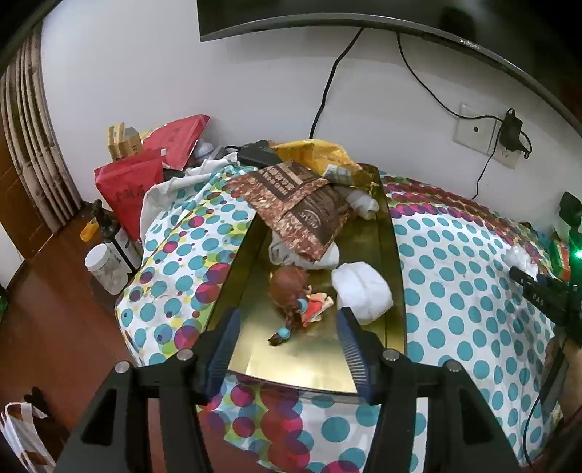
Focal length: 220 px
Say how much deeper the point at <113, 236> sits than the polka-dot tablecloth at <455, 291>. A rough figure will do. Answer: roughly 147 mm
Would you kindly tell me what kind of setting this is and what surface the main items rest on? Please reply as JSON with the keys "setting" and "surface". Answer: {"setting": "indoor room", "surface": "table with a multicoloured dotted cover"}
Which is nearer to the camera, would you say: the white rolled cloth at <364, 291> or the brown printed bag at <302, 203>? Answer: the white rolled cloth
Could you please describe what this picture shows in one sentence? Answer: A gripper's dark fingers reach toward a shallow gold-coloured tray holding soft toy-like items and crinkled brown and yellow packaging, on a table with a colourful dotted cover in a room with a white wall.
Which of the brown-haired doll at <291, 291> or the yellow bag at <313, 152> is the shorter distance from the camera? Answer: the brown-haired doll
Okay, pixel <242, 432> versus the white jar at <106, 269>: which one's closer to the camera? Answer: pixel <242, 432>
